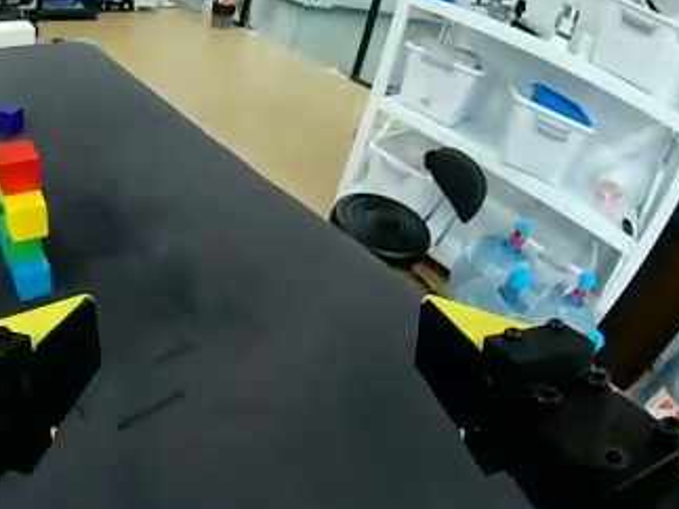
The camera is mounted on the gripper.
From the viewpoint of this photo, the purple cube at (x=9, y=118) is 43.3 centimeters away.
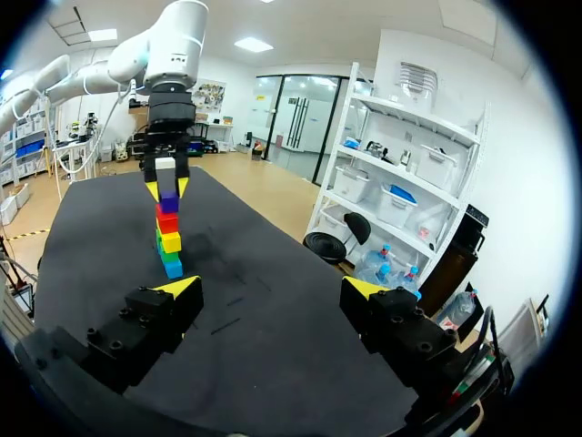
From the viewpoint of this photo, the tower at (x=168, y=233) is 29.6 centimeters away.
